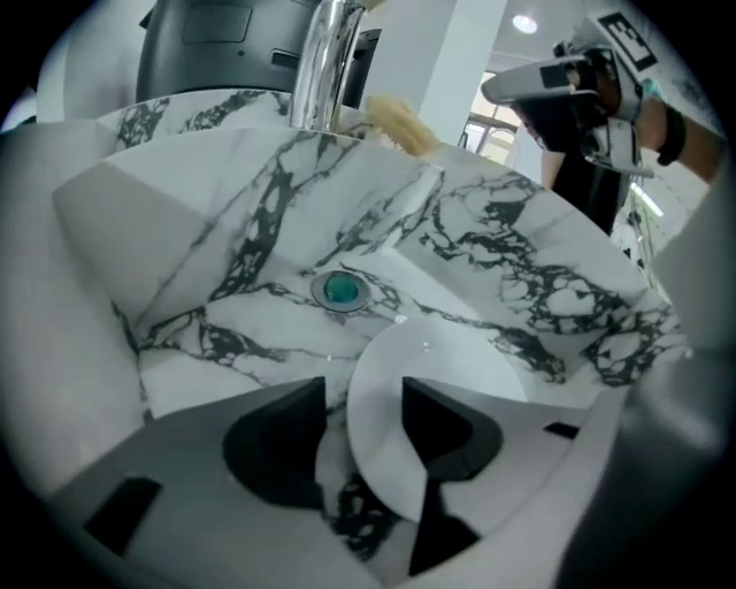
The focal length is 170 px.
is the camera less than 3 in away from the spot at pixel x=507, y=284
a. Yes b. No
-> b
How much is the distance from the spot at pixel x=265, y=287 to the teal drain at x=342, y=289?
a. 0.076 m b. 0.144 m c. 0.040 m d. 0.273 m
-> a
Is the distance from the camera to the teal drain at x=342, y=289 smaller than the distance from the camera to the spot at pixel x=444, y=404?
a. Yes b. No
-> b
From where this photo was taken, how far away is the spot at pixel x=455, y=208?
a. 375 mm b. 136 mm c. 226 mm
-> c
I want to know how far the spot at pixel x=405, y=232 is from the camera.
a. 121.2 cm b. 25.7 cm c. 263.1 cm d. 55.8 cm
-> b
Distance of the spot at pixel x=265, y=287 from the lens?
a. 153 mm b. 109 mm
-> a
